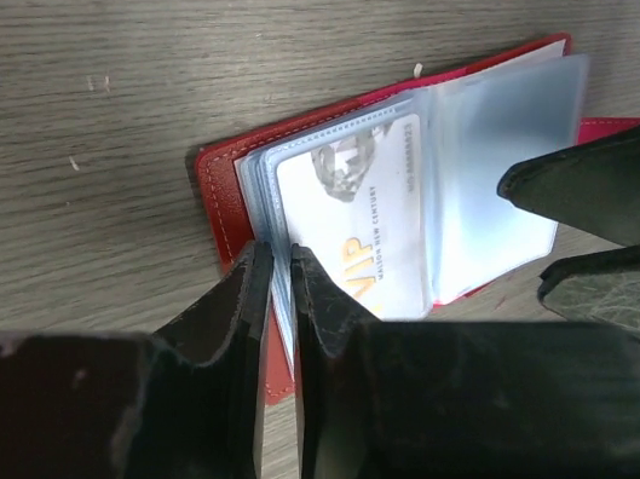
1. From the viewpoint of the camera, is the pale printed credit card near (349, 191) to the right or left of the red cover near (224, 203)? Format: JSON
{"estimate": "right"}
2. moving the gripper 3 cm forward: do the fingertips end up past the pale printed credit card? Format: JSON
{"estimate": true}
